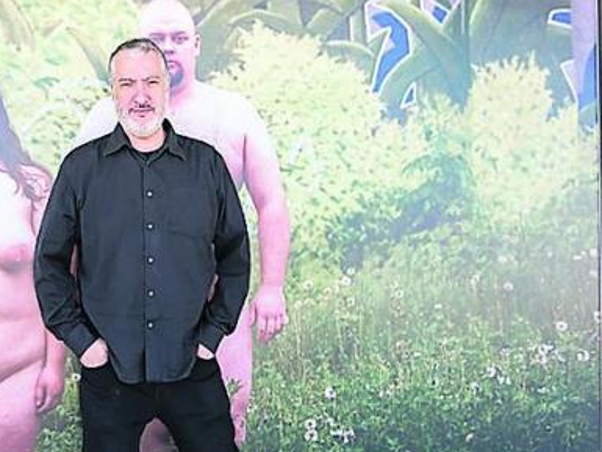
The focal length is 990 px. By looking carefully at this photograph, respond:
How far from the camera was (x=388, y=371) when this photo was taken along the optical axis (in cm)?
357

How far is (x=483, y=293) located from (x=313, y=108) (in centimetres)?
92

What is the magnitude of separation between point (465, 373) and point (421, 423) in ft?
0.80

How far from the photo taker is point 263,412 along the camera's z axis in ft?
11.1

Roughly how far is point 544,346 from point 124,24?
1903 mm

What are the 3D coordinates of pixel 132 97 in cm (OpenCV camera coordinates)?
(-49, -37, 285)

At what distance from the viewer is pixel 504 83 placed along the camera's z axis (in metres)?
3.72

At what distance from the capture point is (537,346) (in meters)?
3.77

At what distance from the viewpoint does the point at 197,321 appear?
2.87m

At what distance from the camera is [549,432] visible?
149 inches

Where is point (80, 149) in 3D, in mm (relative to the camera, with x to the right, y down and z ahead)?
(-656, -231, 2923)

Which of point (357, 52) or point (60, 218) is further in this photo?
point (357, 52)

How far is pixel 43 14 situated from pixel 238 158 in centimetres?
80

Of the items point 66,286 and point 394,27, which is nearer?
point 66,286

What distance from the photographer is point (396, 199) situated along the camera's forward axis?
356 cm

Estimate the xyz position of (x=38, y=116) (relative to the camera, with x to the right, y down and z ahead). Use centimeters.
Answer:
(-84, -35, 311)

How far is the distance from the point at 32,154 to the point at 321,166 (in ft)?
3.24

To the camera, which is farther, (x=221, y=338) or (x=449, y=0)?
(x=449, y=0)

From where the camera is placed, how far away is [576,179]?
12.5 feet

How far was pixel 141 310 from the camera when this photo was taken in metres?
2.80

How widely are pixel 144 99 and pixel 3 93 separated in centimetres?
54
